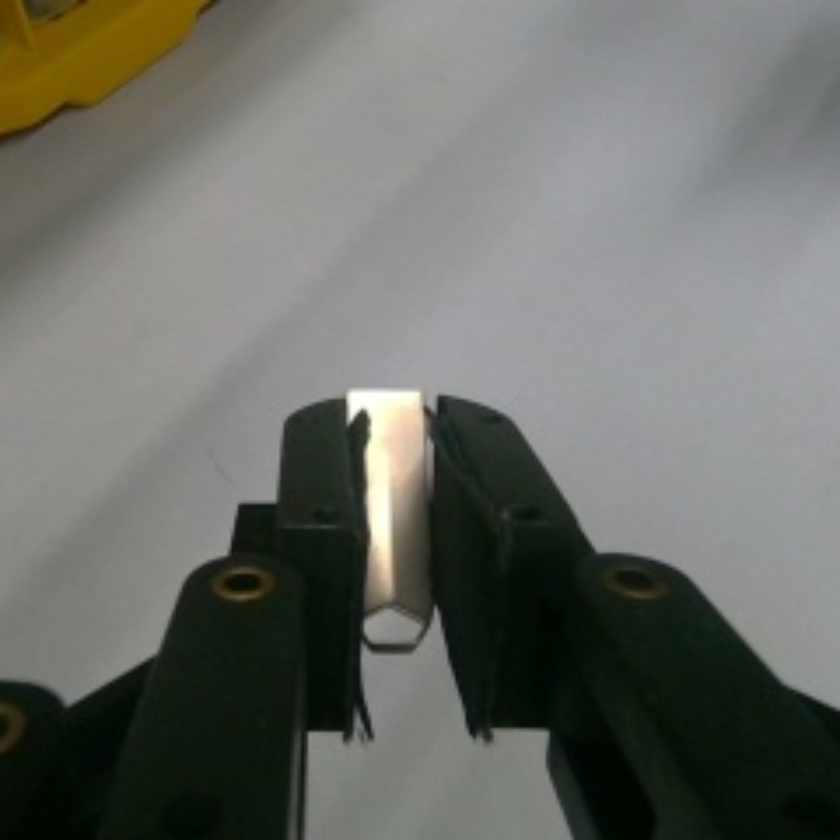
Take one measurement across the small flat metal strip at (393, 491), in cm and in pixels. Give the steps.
Real span ≈ 3.2 cm
Edges: (386, 391), (406, 649)
Span in the image = sqrt((406 - 386)^2 + (649 - 391)^2) = 259 px
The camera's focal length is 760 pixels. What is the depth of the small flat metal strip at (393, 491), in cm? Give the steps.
Depth = focal length * real span / span in the image = 760 * 3.2 / 259 = 9.4 cm
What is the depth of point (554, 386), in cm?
21.7
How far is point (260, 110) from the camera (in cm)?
26.4
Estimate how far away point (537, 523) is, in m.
0.074
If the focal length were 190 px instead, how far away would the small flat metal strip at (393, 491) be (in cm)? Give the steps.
Depth = focal length * real span / span in the image = 190 * 3.2 / 259 = 2.3 cm
